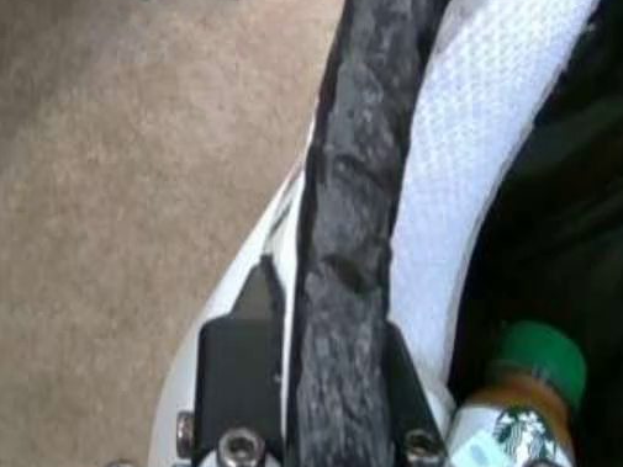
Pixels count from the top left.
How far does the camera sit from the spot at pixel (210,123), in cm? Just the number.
65.7

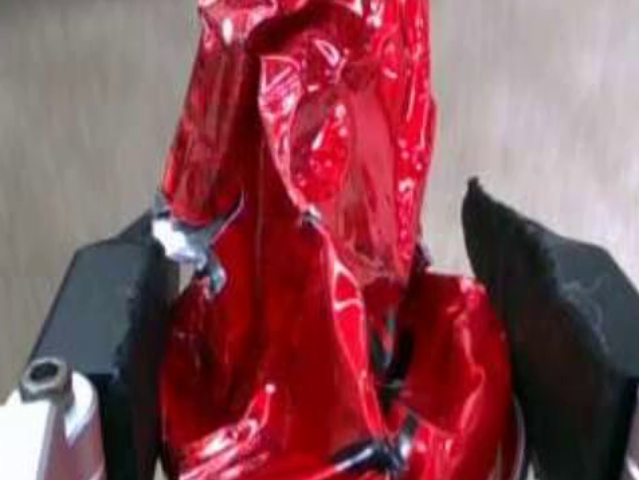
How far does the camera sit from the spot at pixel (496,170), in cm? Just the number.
66.1

